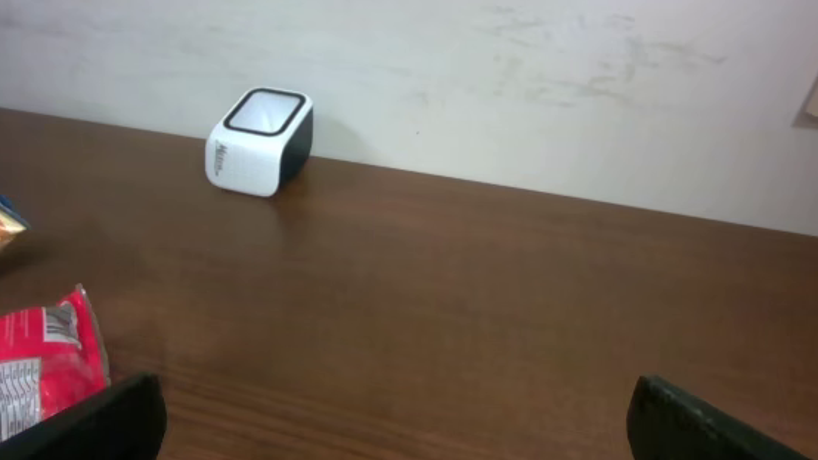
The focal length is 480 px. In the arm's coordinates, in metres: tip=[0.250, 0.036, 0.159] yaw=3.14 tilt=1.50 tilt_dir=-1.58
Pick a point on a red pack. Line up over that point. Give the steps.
Red pack: pixel (16, 364)
Where the gripper would land: below the image
Offset right in the image ~ -0.188 m
Offset up in the image ~ 0.114 m
Image right, in the arm's axes = (cos(yaw), sin(yaw)) = (cos(3.14), sin(3.14)) = (-1.000, 0.002)
Image up, in the arm's axes = (-sin(yaw), cos(yaw)) = (-0.002, -1.000)
Move = offset right * image right + offset up * image up = -0.188 * (-1.000, 0.002) + 0.114 * (-0.002, -1.000) = (0.188, -0.114) m
New position = tip + move = (0.250, 0.036) + (0.188, -0.114) = (0.438, -0.078) m
Distance to move = sqrt(0.188**2 + (-0.114)**2) = 0.220 m
Lined up to begin with (within 0.02 m)? 0.220 >= 0.02, so no
